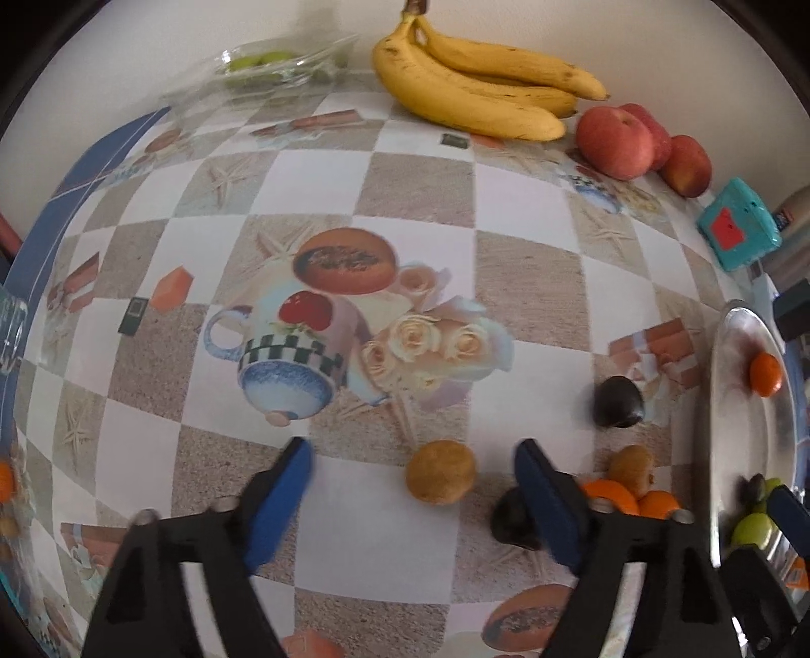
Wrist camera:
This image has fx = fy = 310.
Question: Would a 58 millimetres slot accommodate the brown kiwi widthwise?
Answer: Yes.

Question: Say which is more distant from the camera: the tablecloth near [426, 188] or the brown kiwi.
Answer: The tablecloth.

